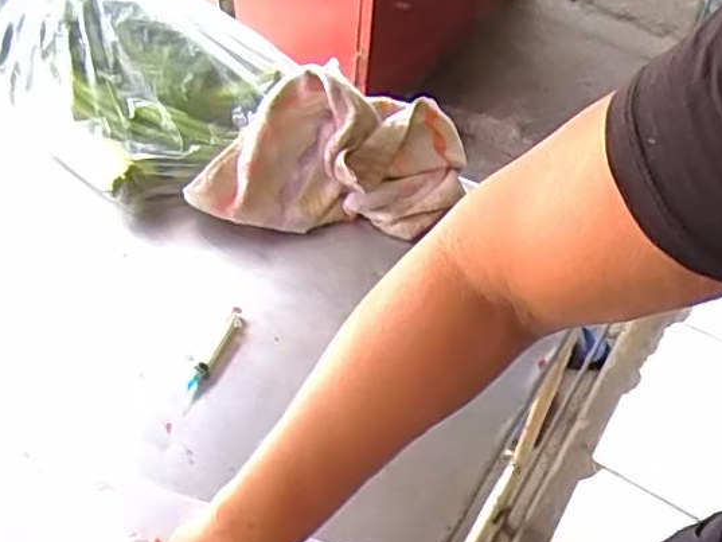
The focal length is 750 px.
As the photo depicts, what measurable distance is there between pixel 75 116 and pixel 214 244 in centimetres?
19.7

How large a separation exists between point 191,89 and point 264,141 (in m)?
0.111

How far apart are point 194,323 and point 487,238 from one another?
44.8 cm

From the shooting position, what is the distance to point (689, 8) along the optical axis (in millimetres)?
2232

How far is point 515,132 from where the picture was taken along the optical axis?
197.9 centimetres

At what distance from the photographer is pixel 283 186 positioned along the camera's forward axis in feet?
2.589

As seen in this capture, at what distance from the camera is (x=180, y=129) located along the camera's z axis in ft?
2.594

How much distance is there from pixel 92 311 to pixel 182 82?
0.258 m

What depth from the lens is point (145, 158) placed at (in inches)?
30.93

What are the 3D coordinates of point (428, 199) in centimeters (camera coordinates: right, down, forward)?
(7.2, -7.6, 79.7)

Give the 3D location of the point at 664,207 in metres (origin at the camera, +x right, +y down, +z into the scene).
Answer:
(0.110, -0.023, 0.267)

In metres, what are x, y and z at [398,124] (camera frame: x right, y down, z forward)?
(0.040, -0.156, 0.792)

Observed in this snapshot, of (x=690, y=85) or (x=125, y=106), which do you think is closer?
(x=690, y=85)

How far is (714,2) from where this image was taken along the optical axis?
4.081ft

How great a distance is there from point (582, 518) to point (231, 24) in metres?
0.980

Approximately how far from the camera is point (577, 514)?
1.286 meters

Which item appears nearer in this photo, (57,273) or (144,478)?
(144,478)

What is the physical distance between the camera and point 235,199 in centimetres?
77.4

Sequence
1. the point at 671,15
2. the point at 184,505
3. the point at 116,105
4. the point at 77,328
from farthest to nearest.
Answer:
1. the point at 671,15
2. the point at 116,105
3. the point at 77,328
4. the point at 184,505

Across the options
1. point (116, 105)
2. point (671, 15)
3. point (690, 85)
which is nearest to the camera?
point (690, 85)

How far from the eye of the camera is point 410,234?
2.596 ft

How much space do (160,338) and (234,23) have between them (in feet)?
1.149

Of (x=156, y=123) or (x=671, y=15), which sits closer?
(x=156, y=123)
